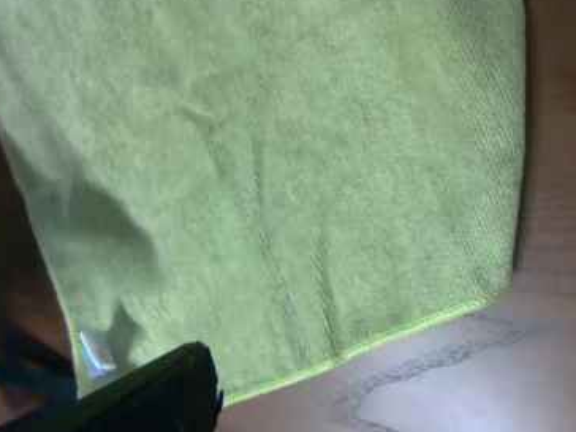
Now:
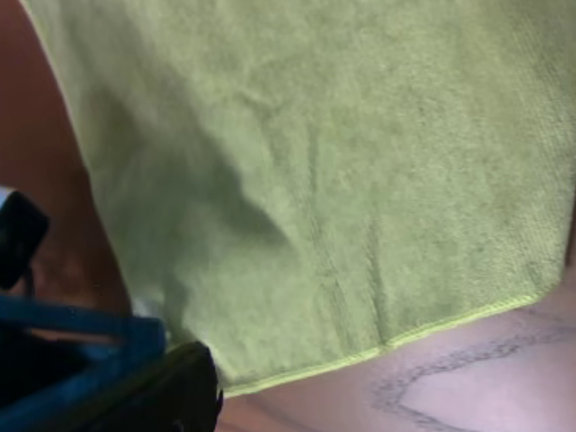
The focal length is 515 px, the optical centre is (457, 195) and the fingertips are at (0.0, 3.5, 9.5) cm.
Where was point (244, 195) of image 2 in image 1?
[188, 211]
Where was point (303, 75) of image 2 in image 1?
[245, 87]
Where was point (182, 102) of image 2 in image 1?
[121, 117]
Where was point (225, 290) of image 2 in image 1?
[172, 310]
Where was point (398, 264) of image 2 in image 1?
[348, 275]
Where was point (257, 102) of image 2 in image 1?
[199, 115]
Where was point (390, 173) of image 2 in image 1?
[337, 184]
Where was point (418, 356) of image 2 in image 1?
[372, 367]
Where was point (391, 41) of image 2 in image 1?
[334, 52]
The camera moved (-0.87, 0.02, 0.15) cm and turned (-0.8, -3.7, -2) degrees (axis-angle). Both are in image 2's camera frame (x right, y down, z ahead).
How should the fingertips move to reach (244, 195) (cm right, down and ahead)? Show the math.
In image 1: (188, 211)
Lens distortion: small, but the shift is too small to rely on once the turn is undone
Depth by eye ≈ 27.0 cm
Right of the camera = (x - centre x) × depth / focal length = (244 - 457) × 27.0 / 515 = -11.2 cm
Down from the camera = (y - centre y) × depth / focal length = (195 - 195) × 27.0 / 515 = 0.0 cm
From the fingertips = (right, down, depth) - fingertips = (-11.2, 0.0, 27.0) - (0.0, 3.5, 9.5) = (-11.2, -3.5, 17.5) cm
Would closing now pinch that exact spot? no
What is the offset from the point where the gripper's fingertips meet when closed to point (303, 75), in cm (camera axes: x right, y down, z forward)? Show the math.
In image 1: (245, 87)
Lens distortion: small
Corrected for the turn = (245, 87) rotated by (0.8, 3.7, 2) degrees = (286, 76)
Disparity in x = 286 - 303 = -17 px
Pixels from centre = 286 - 457 = -171 px
Depth = (focal length × move right - pixels from centre × move ahead) / disparity = (515 × (-0.87) - (-171) × 0.15) / (-17) = (-448.05 - (-25.65)) / (-17) = -422.4 / (-17) = 24.8 cm
Right of the camera = (x - centre x) × depth / focal length = (303 - 457) × 24.8 / 515 = -7.4 cm
Down from the camera = (y - centre y) × depth / focal length = (75 - 195) × 24.8 / 515 = -5.8 cm
From the fingertips = (right, down, depth) - fingertips = (-7.4, -5.8, 24.8) - (0.0, 3.5, 9.5) = (-7.4, -9.3, 15.3) cm
Would closing now pinch that exact spot? no
